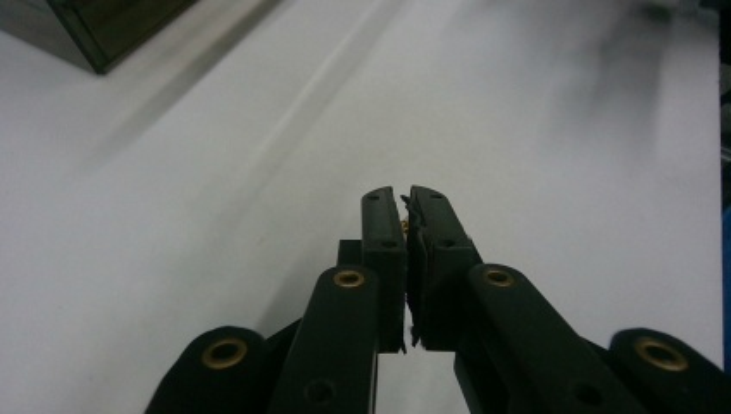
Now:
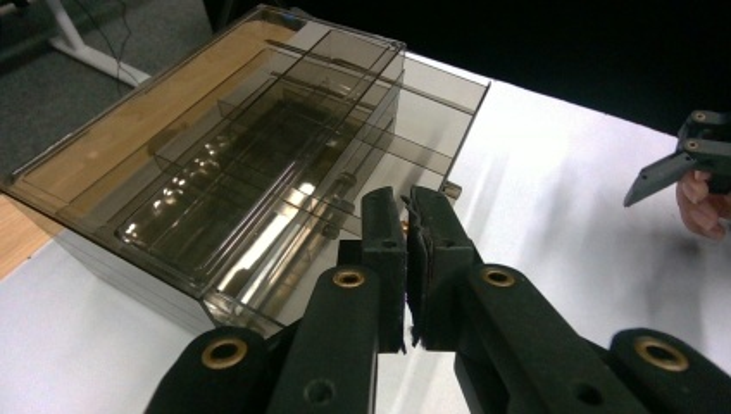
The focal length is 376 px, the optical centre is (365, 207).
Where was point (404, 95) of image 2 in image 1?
out of view
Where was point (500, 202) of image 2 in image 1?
out of view
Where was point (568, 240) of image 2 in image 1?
[517, 0]
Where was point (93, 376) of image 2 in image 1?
out of view
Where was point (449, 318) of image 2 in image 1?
on the gripper
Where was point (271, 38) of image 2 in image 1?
out of view
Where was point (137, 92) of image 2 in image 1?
out of view
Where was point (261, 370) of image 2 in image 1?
on the gripper
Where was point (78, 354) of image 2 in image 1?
out of view
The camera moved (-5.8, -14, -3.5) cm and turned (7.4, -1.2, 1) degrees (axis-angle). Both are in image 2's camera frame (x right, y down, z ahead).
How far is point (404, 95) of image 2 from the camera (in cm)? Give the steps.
In image 1: out of view, so can't triangulate
Depth by eye ≈ 30.8 cm
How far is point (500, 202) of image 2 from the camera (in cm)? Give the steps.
In image 1: out of view, so can't triangulate
Depth by eye ≈ 32.9 cm
